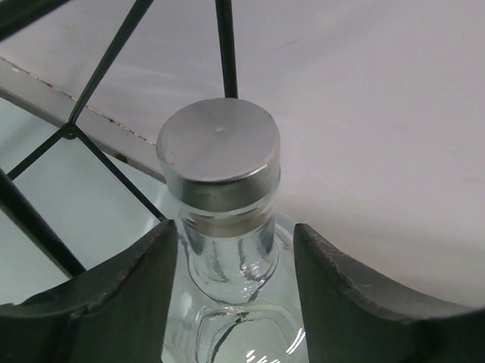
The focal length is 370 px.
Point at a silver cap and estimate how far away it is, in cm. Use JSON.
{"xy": [218, 137], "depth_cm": 10.0}
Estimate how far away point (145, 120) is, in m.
0.275
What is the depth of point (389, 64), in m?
0.167
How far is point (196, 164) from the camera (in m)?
0.095
